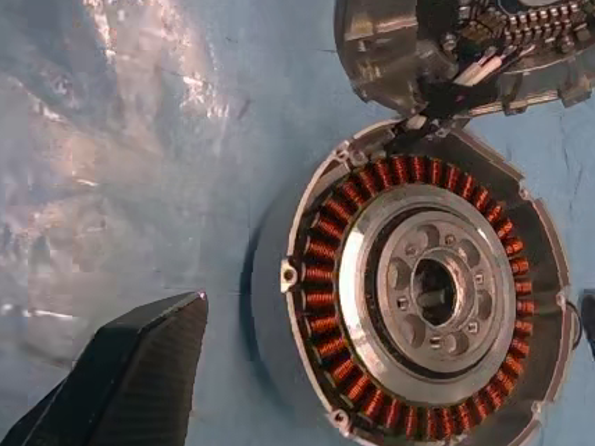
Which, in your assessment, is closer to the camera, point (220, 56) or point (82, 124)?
point (82, 124)

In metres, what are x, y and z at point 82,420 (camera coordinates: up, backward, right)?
(-0.023, -0.064, -0.025)

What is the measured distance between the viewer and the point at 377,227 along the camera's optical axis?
6.01 inches

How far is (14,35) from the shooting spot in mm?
152

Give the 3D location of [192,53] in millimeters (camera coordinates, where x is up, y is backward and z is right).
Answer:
(52, -176, -32)

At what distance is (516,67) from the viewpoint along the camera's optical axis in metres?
0.138

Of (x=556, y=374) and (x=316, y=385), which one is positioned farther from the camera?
(x=556, y=374)

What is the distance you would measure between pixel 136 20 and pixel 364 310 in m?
0.109

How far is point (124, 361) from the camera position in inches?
2.83

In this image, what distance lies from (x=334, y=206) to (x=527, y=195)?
68 mm

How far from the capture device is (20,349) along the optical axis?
13.1cm

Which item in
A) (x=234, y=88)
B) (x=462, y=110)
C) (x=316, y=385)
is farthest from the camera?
(x=234, y=88)

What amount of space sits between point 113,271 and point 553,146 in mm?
200

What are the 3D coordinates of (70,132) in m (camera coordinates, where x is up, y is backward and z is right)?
(0.024, -0.151, -0.060)

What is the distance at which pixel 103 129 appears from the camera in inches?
6.16

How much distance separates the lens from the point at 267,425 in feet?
0.512

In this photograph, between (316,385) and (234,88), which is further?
(234,88)

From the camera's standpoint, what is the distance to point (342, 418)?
13.2 cm

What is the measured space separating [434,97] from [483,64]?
0.016m

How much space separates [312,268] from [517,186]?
0.076 metres

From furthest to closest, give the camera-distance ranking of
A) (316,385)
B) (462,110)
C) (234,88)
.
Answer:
(234,88), (462,110), (316,385)

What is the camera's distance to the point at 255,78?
0.604 ft

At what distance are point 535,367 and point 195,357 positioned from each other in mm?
112
